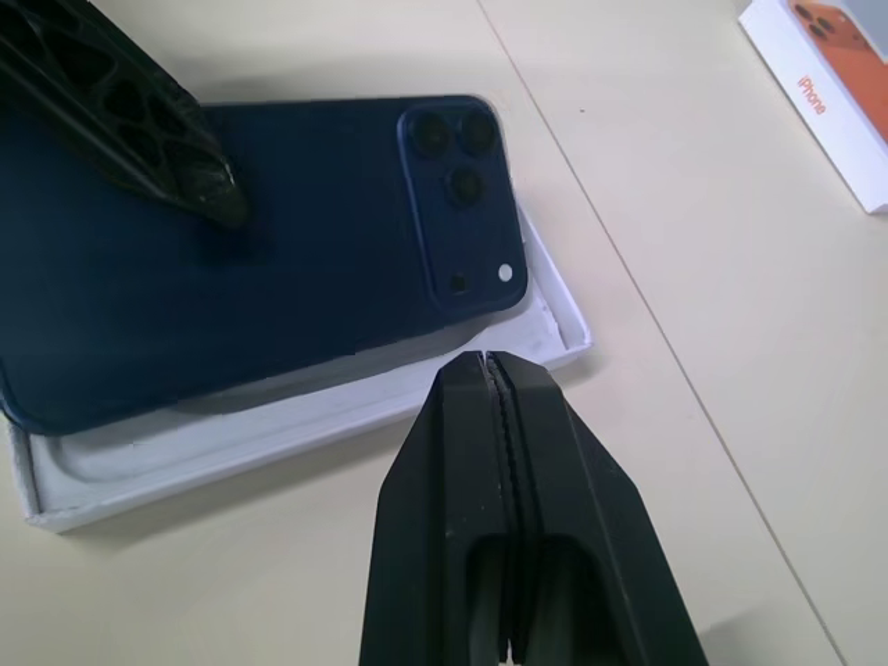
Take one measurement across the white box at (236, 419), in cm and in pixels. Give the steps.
Actual size ≈ 19.1 cm
Edges: (26, 514), (559, 276)
Apparent size = √((559 − 26)² + (514 − 276)²) = 584 px
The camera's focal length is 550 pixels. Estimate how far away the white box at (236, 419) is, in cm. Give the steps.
Depth = focal length × actual size / apparent size = 550 × 19.1 / 584 = 18.0 cm
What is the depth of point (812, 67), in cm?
37.6
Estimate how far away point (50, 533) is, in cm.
14.1
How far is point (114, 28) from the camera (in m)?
0.110
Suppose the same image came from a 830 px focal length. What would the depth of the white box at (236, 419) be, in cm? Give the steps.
Depth = focal length × actual size / apparent size = 830 × 19.1 / 584 = 27.1 cm
